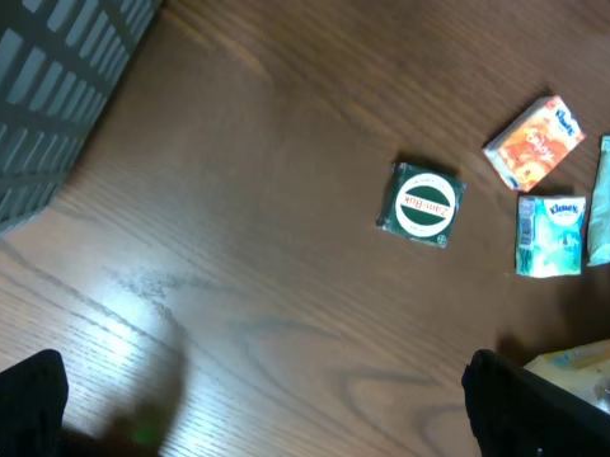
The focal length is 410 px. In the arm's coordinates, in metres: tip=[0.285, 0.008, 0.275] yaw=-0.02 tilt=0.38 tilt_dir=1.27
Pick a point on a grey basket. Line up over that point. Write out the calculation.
Grey basket: at (20, 62)
Where the gripper would land: (226, 237)
Gap right in the image ≈ -0.089 m
Gap up in the image ≈ 0.093 m
Image right, in the arm's axes = (cos(yaw), sin(yaw)) = (cos(-0.02), sin(-0.02)) = (1.000, -0.020)
Image up, in the arm's axes = (-sin(yaw), cos(yaw)) = (0.020, 1.000)
Move = gap right × image right + gap up × image up = -0.089 × (1.000, -0.020) + 0.093 × (0.020, 1.000) = (-0.087, 0.095) m
Goal = tip + move = (0.285, 0.008) + (-0.087, 0.095) = (0.198, 0.103) m
Length of the move = √((-0.087)² + 0.095²) = 0.129 m
Already lined up (within 0.02 m)? 0.129 ≥ 0.02, so no
